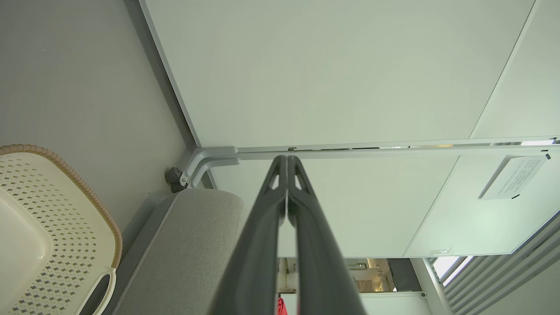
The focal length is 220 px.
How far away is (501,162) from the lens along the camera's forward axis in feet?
3.020

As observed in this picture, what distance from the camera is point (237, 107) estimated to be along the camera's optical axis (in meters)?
0.820

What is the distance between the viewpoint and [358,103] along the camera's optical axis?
78.5 centimetres

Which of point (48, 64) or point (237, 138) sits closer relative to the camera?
point (48, 64)

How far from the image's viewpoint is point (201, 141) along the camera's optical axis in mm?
933

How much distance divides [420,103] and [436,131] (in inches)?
6.37

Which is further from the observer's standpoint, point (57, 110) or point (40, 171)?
point (57, 110)

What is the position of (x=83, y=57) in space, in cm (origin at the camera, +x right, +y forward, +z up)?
(-47.9, 50.0, 22.7)

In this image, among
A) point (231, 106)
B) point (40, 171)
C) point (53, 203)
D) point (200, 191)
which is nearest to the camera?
point (40, 171)

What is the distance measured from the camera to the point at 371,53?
0.672m

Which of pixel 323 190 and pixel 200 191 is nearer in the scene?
pixel 200 191

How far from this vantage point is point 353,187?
106.8cm

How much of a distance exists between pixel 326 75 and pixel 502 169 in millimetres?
949

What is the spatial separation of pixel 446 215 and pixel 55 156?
61.58 inches

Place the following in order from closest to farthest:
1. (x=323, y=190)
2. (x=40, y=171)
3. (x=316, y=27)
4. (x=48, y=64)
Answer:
(x=40, y=171), (x=48, y=64), (x=316, y=27), (x=323, y=190)

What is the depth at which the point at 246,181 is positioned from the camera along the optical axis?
42.57 inches

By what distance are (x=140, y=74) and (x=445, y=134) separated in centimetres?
114.6

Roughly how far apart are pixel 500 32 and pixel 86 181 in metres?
1.211

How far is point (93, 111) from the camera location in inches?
20.83

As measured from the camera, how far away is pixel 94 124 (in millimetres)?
528

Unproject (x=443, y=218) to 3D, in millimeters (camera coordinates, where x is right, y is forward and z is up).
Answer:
(916, 1185, -377)

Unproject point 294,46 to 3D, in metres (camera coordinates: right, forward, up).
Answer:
(0.045, 0.672, 0.328)

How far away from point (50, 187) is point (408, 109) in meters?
0.993
